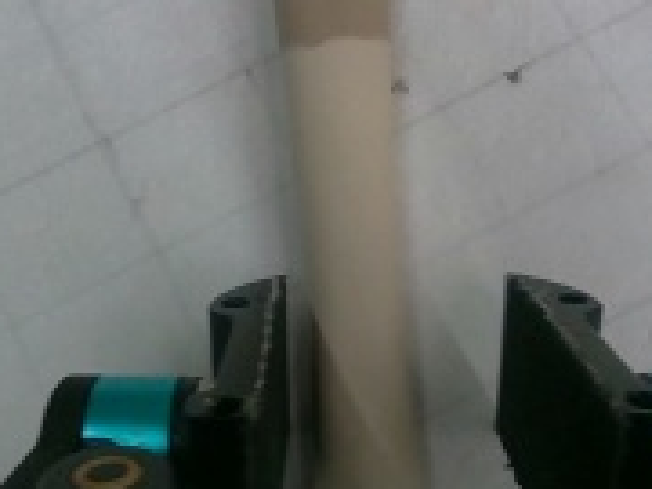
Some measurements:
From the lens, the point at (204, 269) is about 11.5 cm away.
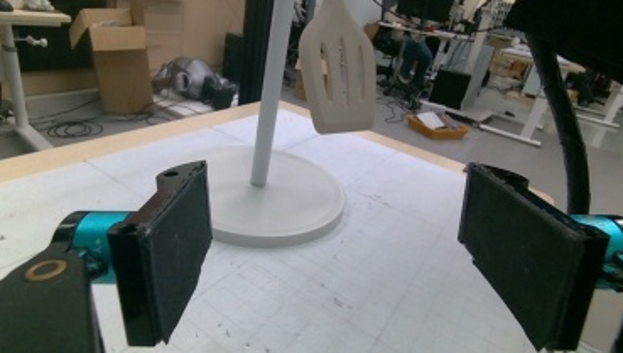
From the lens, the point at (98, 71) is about 198.1 cm away.
